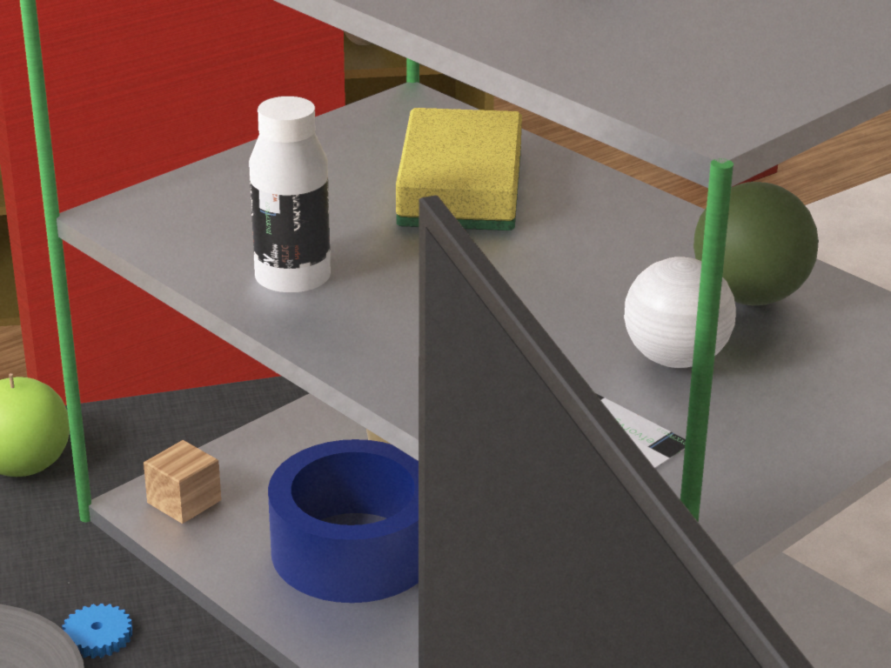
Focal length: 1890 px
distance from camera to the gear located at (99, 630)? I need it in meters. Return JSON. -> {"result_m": 1.122}
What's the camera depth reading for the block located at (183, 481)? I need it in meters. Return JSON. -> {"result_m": 1.188}
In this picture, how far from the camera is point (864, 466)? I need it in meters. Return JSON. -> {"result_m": 0.902}
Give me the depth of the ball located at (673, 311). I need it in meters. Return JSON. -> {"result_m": 0.940}
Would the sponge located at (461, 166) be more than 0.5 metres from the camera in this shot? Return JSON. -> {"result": true}
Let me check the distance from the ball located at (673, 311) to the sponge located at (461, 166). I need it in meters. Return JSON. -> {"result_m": 0.217}
